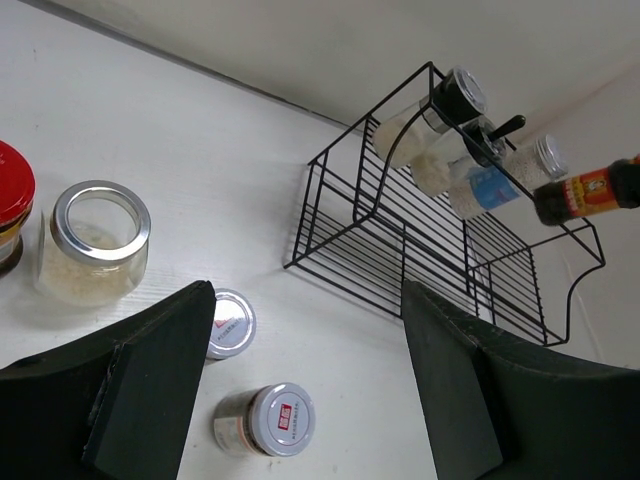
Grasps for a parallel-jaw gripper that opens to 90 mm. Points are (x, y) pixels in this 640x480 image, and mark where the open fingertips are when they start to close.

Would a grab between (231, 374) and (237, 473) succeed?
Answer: No

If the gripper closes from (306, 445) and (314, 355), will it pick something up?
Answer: No

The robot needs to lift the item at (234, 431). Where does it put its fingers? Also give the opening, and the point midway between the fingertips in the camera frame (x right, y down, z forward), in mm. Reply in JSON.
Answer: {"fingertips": [[269, 374], [271, 468]], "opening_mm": 81, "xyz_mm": [-49, 161, 364]}

